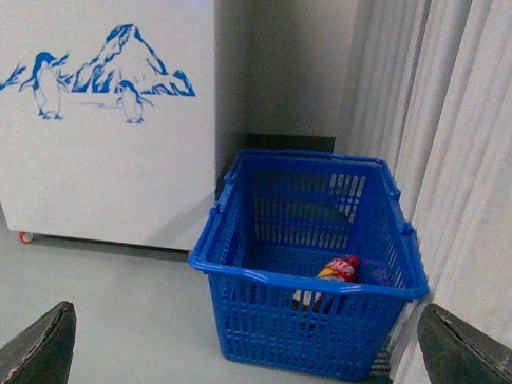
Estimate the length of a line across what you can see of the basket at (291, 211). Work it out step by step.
Physical size: about 33.7 cm
Edge pixels: (198, 241), (426, 280)
Size in pixels = sqrt((426 - 198)^2 + (280 - 241)^2) = 231 px
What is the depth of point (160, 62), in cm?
72.5
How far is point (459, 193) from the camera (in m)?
0.518
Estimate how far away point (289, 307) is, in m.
0.665
